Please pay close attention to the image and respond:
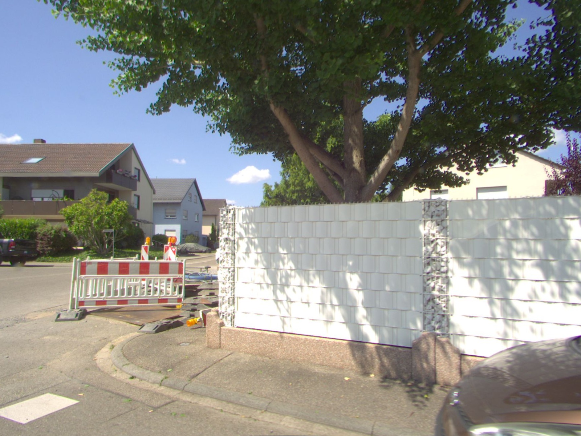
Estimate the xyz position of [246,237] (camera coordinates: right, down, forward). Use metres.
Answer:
(-0.62, 0.27, 5.00)

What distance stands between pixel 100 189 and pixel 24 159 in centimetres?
734

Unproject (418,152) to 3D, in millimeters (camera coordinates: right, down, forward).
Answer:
(2586, -1273, 7276)

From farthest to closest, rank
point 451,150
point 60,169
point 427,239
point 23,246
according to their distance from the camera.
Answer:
1. point 60,169
2. point 23,246
3. point 451,150
4. point 427,239

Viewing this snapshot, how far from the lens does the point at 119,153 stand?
33254 millimetres

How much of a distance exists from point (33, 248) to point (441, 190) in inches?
915

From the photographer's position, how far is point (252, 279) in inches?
194

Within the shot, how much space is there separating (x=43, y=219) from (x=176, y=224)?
24113mm

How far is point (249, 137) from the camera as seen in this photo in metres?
4.78

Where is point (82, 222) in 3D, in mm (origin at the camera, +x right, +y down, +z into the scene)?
(-14034, 320, 23960)

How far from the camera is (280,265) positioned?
15.6 ft

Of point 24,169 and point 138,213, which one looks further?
point 138,213

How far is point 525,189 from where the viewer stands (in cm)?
2572

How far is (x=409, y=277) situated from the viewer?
13.4 ft

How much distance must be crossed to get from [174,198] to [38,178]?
19.1 m

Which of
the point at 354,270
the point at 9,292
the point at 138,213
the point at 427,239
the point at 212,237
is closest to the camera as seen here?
the point at 427,239

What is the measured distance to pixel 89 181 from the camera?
3117cm

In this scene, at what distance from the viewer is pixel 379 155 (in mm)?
7836

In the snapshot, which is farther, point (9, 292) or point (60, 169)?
point (60, 169)

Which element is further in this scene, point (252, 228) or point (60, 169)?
point (60, 169)

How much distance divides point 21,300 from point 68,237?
19902 mm

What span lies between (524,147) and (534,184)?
23.5 m

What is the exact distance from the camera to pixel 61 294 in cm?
931
